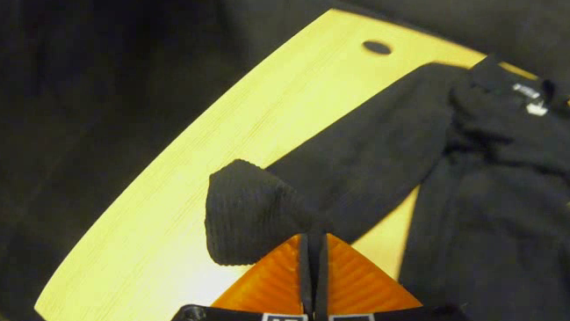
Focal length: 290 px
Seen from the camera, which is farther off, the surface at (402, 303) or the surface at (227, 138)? surface at (227, 138)
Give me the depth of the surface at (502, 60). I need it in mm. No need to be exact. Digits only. 472
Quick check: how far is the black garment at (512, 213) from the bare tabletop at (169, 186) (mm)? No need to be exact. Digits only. 306
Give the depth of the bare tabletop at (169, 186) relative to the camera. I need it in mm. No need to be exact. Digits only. 225
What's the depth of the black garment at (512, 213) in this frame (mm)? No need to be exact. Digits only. 187
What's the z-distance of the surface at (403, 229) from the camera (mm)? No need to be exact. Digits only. 200
